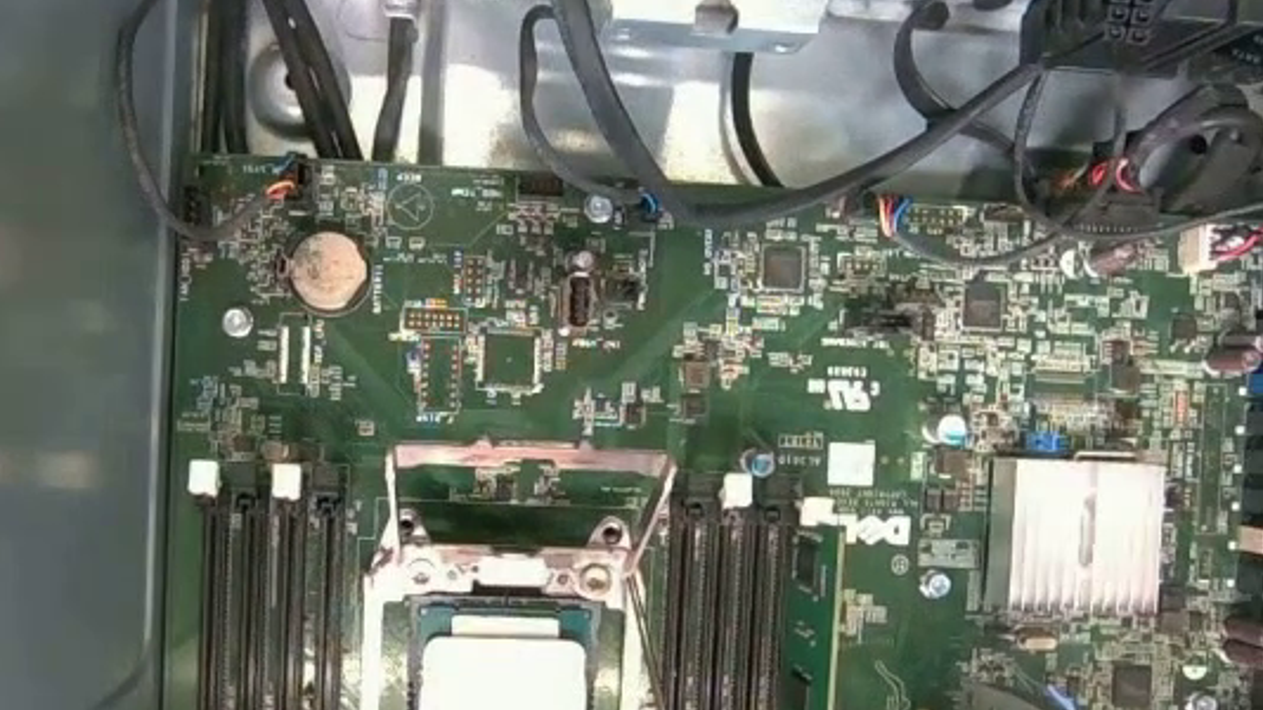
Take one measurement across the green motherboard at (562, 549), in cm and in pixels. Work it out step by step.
Real size ≈ 30.5 cm
Endpoints: (169, 539), (1233, 568)
Size in the image = √((1233 − 169)² + (568 − 539)²) = 1064 px
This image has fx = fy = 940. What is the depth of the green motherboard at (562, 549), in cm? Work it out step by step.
Depth = focal length × real size ÷ size in the image = 940 × 30.5 ÷ 1064 = 26.9 cm
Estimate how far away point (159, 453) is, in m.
0.246
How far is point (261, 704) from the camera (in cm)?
25.3
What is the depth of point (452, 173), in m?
0.255
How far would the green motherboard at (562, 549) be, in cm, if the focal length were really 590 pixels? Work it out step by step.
Depth = focal length × real size ÷ size in the image = 590 × 30.5 ÷ 1064 = 16.9 cm
